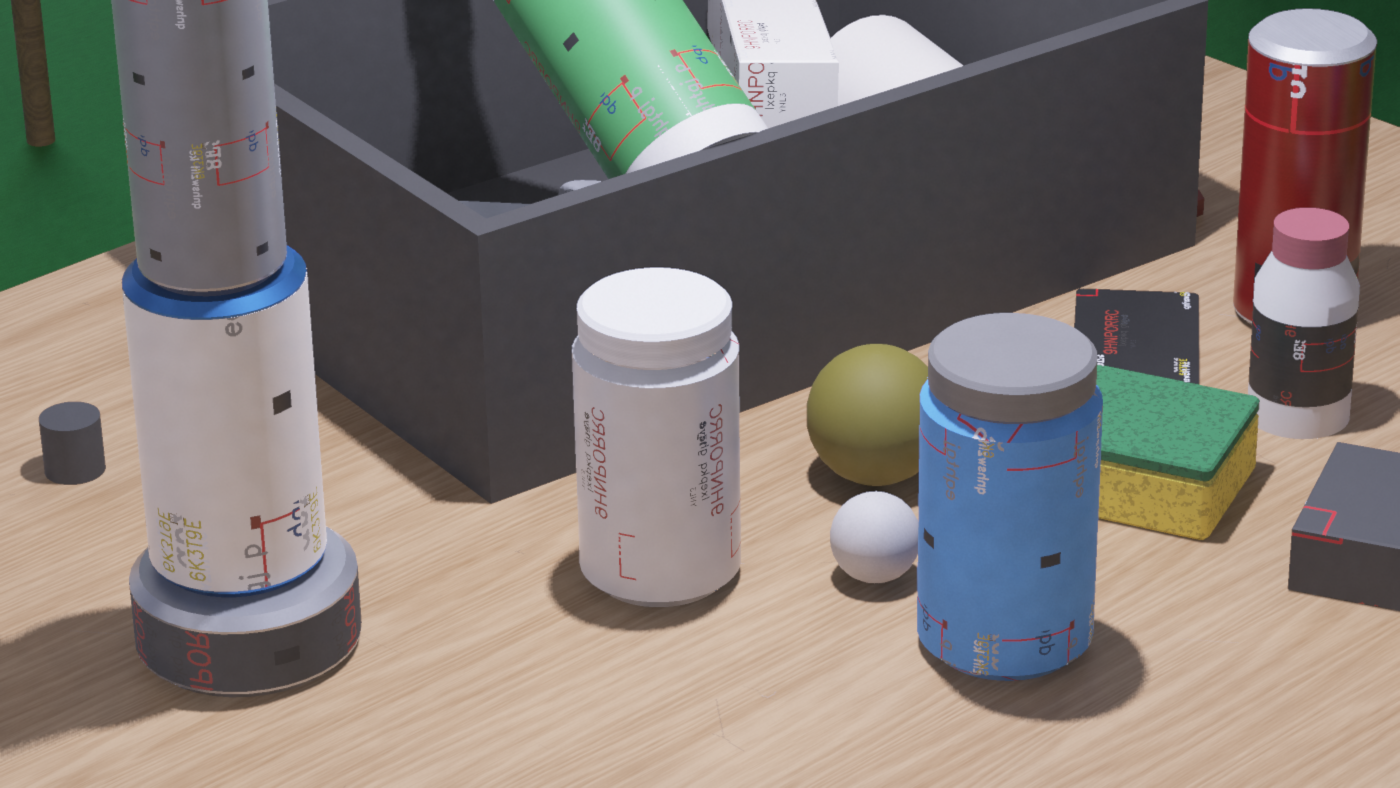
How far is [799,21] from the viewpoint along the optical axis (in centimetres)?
162.8

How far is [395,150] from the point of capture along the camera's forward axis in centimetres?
171.0

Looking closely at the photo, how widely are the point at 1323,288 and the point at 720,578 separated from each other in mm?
279

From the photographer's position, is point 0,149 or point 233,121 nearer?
point 233,121

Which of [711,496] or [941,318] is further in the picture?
[941,318]

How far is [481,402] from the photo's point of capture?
1.472 meters

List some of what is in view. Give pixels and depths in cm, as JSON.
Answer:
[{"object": "cylinder", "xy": [72, 443], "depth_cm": 150.1}, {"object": "can", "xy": [1302, 131], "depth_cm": 155.4}]

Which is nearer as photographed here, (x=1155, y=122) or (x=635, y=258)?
(x=635, y=258)

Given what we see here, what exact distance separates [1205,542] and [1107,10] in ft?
1.028

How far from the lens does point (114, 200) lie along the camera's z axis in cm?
351.6

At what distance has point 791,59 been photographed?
156.7 centimetres

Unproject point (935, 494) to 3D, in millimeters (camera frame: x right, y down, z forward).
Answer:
(85, 36, 1345)

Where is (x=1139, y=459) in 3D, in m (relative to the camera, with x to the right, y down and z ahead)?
(0.171, 0.026, 1.451)

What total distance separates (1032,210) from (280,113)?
0.328 m

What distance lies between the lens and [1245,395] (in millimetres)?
1492

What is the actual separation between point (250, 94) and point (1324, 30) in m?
0.505

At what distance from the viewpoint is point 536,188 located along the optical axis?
5.711 ft

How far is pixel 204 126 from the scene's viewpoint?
1.275 m
